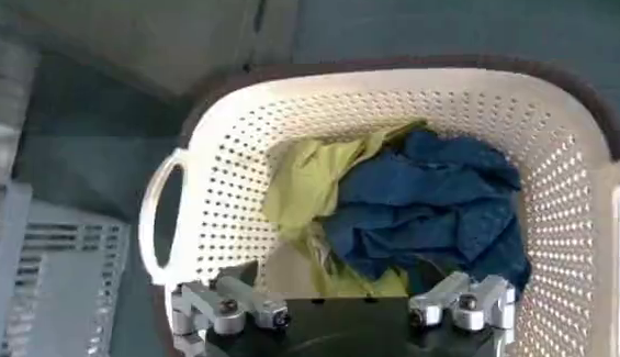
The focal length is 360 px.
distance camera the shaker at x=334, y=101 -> Can't see any shaker.
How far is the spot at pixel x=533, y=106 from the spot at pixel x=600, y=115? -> Around 5.1 centimetres.
